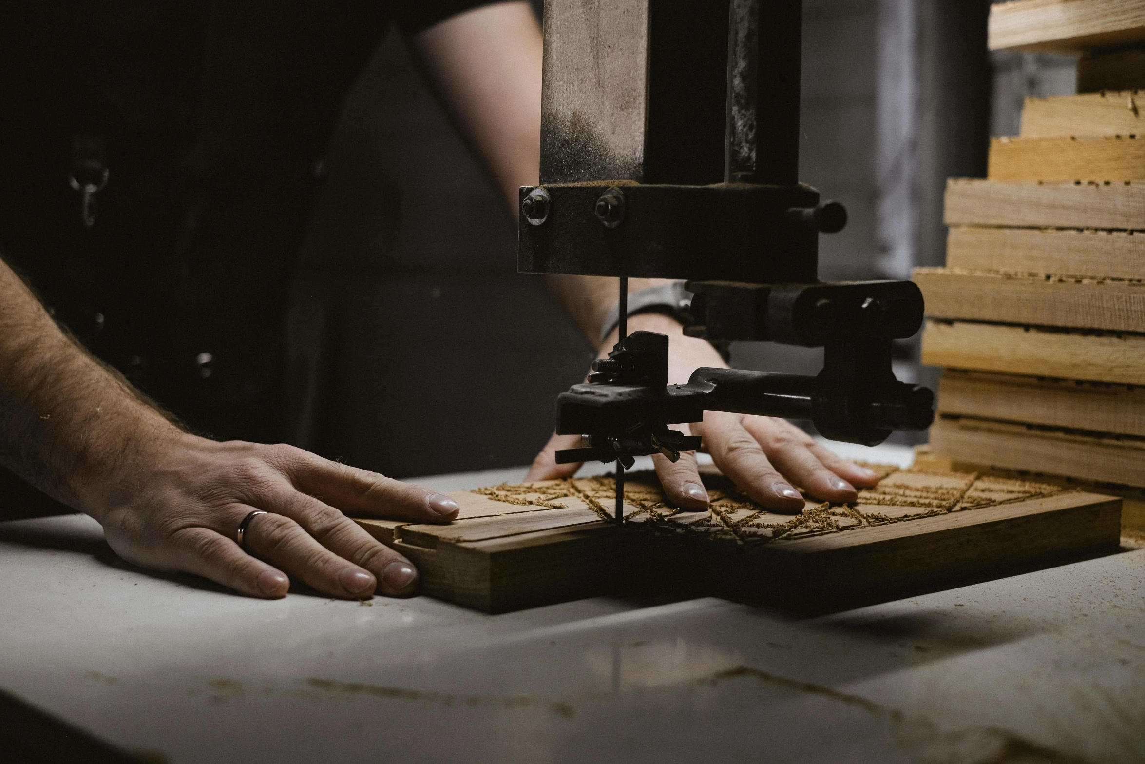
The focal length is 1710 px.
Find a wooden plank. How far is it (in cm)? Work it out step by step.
Location: (748, 542)
Opposite edges: (375, 536), (1114, 525)
Size in the image = sqrt((1114 - 375)^2 + (536 - 525)^2) = 739 px
Physical size ≈ 35.0 cm
Depth = focal length * physical size / size in the image = 1710 * 35.0 / 739 = 81.0 cm
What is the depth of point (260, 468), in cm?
82.8
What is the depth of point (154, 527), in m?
0.82
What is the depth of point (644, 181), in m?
0.75
